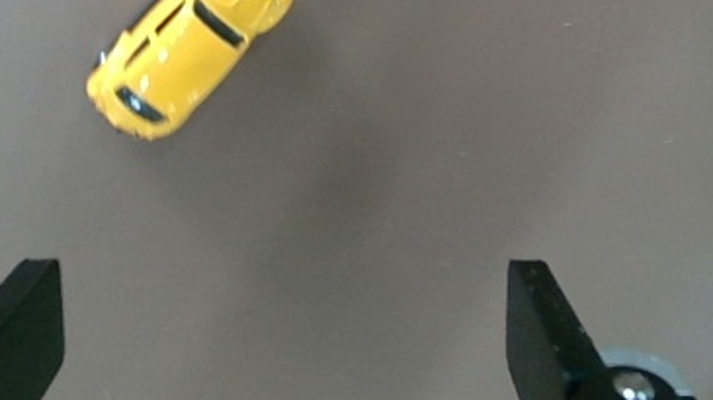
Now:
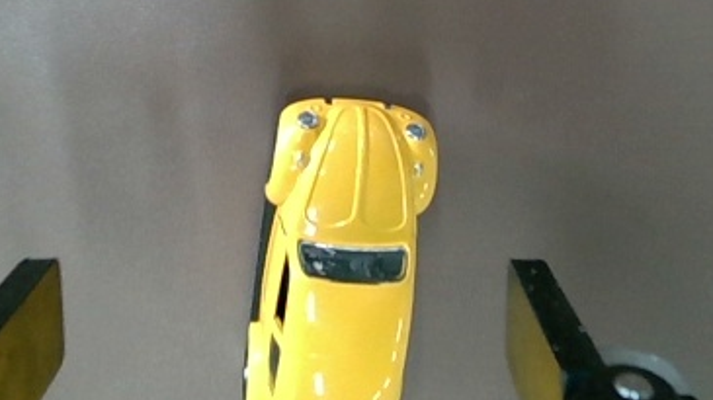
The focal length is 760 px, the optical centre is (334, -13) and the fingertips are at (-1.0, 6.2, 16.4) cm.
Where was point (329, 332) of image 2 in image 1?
[182, 50]
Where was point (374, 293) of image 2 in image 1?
[218, 46]
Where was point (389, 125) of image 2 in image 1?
out of view
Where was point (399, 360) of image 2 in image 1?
[205, 92]
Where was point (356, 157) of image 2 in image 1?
out of view
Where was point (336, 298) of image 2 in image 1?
[201, 34]
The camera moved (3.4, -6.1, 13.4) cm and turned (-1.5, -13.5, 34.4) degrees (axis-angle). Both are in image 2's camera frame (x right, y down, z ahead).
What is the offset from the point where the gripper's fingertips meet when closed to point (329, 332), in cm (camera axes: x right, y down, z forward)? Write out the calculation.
In image 1: (182, 50)
Lens distortion: small
Without the rotation = (182, 50) rotated by (1.5, 13.5, -34.4) degrees = (408, 52)
Parallax in y = 52 − 332 = -280 px
Pixels from centre = 52 − (-13) = 65 px
Depth = (focal length × move down − pixels from centre × move ahead) ÷ parallax = (760 × (-6.1) − 65 × 13.4) ÷ (-280) = (-4636 − 871) ÷ (-280) = -5507 ÷ (-280) = 19.7 cm
Right of the camera = (x − centre x) × depth ÷ focal length = (329 − 334) × 19.7 ÷ 760 = -0.1 cm
Down from the camera = (y − centre y) × depth ÷ focal length = (332 − (-13)) × 19.7 ÷ 760 = 8.9 cm
From the fingertips = (right, down, depth) − fingertips = (-0.1, 8.9, 19.7) − (-1.0, 6.2, 16.4) = (0.9, 2.7, 3.3) cm
Between the fingers? no
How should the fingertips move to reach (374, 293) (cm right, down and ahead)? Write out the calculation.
In image 1: (218, 46)
Lens distortion: small
Without the rotation = (218, 46) rotated by (1.5, 13.5, -34.4) degrees = (435, 30)
Parallax in y = 30 − 293 = -263 px
Pixels from centre = 30 − (-13) = 43 px
Depth = (focal length × move down − pixels from centre × move ahead) ÷ parallax = (760 × (-6.1) − 43 × 13.4) ÷ (-263) = (-4636 − 576.2) ÷ (-263) = -5212.2 ÷ (-263) = 19.8 cm
Right of the camera = (x − centre x) × depth ÷ focal length = (374 − 334) × 19.8 ÷ 760 = 1.0 cm
Down from the camera = (y − centre y) × depth ÷ focal length = (293 − (-13)) × 19.8 ÷ 760 = 8.0 cm
From the fingertips = (right, down, depth) − fingertips = (1.0, 8.0, 19.8) − (-1.0, 6.2, 16.4) = (2.0, 1.8, 3.4) cm
Between the fingers? no
